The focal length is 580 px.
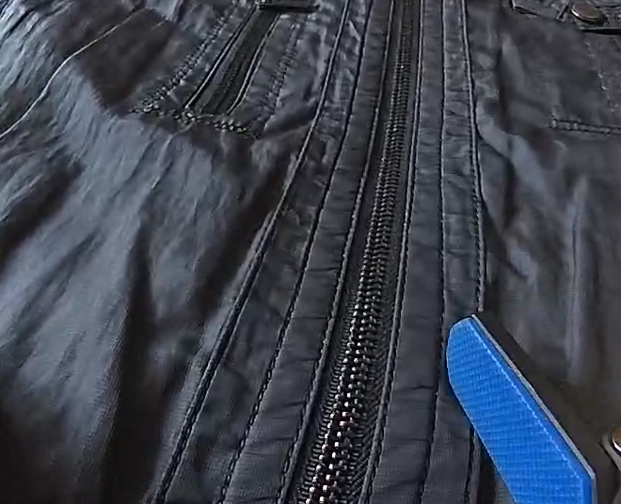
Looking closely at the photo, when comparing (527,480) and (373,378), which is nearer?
(527,480)

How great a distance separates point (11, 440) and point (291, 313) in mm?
65

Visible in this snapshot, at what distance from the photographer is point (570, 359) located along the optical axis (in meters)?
0.120

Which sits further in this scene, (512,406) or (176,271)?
(176,271)

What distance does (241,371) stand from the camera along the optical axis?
4.74 inches

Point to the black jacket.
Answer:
(301, 120)

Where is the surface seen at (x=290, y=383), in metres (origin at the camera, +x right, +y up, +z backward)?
(-0.004, -0.027, -0.120)

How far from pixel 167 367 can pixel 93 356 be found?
1.6 centimetres

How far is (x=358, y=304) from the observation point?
0.132 metres

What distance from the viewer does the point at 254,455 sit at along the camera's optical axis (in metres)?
0.109

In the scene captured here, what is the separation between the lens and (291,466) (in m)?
0.108

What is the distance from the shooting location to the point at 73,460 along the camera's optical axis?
10.3 cm

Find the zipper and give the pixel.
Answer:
(388, 188)

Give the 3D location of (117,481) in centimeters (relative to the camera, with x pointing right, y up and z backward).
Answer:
(-3.5, -4.5, -10.3)

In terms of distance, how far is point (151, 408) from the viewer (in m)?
0.113

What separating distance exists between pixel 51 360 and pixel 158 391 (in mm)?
24

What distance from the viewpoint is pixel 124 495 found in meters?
0.101

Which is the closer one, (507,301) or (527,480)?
(527,480)
